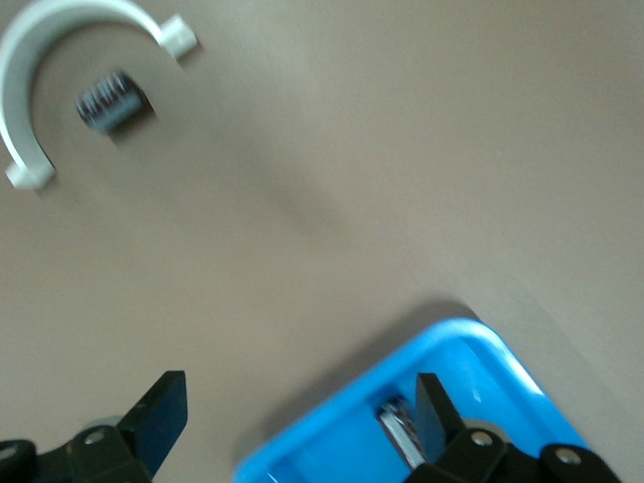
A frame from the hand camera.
If I'm looking through this camera, how far away is the white curved bracket located at <43, 20>? Don't use digits.
thirty-two centimetres
Relative to the hand, does the white curved bracket located at <43, 20> fall on the left or right?
left
In the wrist camera, up or down from the end effector centerline, how far is the white curved bracket located at <43, 20>? Don't use digits.
twenty-three centimetres up
